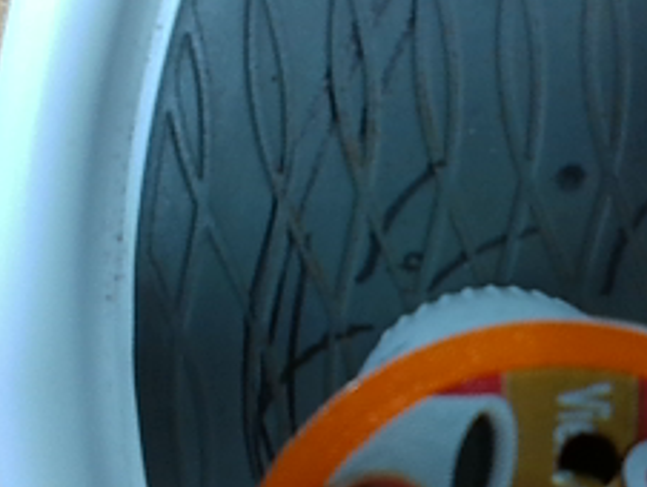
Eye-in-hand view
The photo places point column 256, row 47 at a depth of 0.105 m.
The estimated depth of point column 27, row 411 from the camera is 0.106 m.
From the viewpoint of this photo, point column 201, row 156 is 0.108 m away.
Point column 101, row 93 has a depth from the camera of 0.102 m.
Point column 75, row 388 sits 0.109 m from the camera.
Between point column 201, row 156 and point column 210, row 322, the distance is 0.021 m.
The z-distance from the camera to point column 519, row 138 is 0.104 m.
